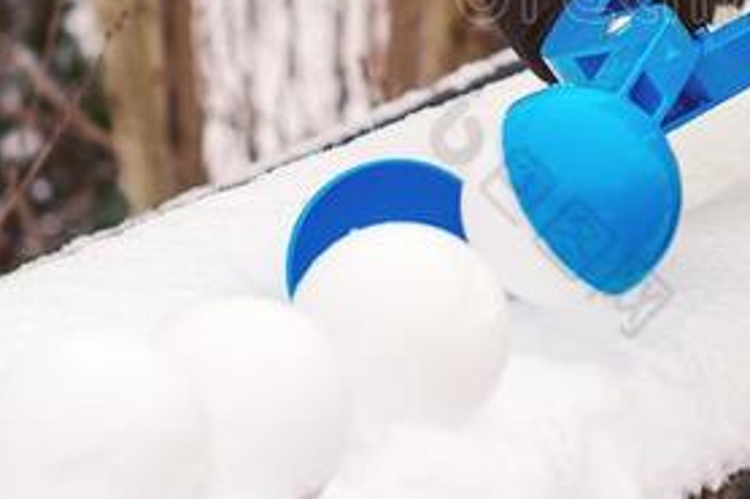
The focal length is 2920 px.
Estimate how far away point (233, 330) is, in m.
0.922
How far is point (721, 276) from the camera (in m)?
1.099
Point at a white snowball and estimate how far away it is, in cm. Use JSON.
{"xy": [411, 322], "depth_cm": 94.3}
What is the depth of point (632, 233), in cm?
100.2
